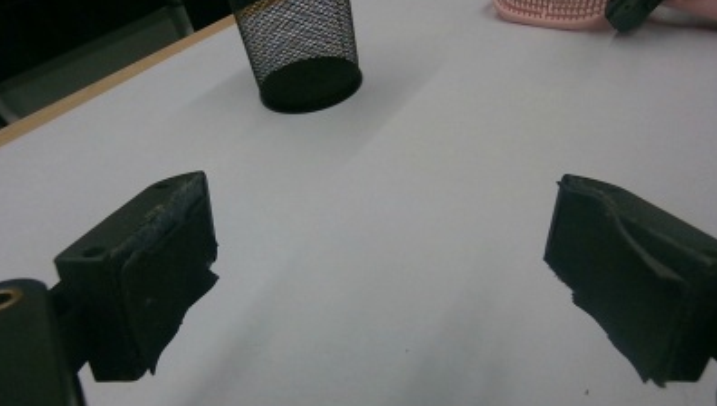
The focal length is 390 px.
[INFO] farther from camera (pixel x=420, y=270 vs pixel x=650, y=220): Pixel x=420, y=270
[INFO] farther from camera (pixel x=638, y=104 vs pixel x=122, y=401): Pixel x=638, y=104
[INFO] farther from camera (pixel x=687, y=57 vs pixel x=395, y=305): Pixel x=687, y=57
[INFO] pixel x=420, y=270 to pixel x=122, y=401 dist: 12.9 cm
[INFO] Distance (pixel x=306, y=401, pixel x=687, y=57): 32.6 cm
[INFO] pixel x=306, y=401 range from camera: 13.8 cm
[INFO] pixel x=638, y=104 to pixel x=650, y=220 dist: 21.4 cm
